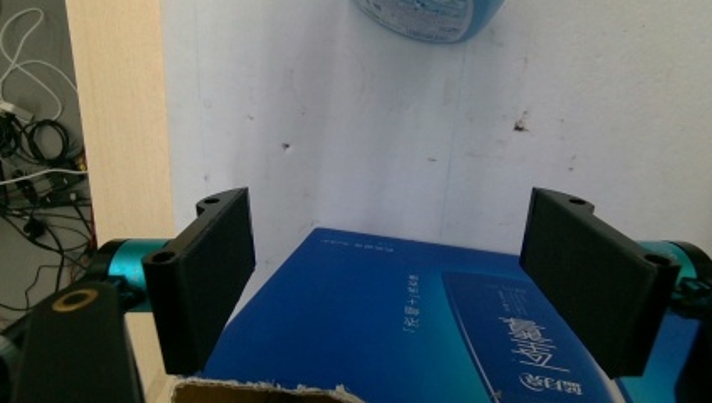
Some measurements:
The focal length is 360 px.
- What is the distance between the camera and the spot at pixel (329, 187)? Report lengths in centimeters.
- approximately 26.0 cm
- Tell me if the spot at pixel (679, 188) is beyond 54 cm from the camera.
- no
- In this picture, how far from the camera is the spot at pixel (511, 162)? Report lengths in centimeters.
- approximately 23.6 cm
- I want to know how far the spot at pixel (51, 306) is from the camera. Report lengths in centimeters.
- approximately 6.2 cm
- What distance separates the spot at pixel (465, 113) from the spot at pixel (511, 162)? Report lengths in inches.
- approximately 1.7 in
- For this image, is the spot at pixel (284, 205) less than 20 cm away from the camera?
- no
